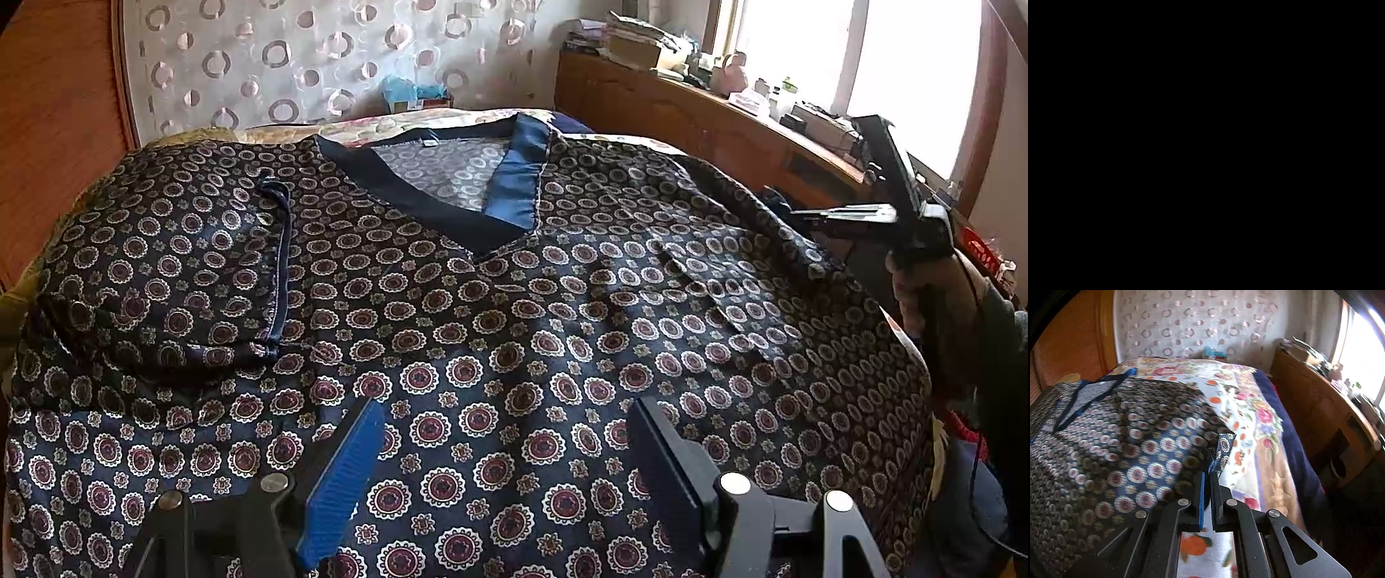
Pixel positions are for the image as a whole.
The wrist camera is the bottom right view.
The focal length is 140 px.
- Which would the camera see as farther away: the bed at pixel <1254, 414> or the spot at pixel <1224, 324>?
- the spot at pixel <1224, 324>
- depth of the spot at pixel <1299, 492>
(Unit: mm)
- 435 mm
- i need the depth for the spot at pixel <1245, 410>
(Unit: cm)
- 74.6 cm
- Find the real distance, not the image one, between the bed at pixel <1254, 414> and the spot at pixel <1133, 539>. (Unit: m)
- 0.775 m
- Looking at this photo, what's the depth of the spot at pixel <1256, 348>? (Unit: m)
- 1.601 m
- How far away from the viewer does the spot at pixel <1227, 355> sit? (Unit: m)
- 1.687 m
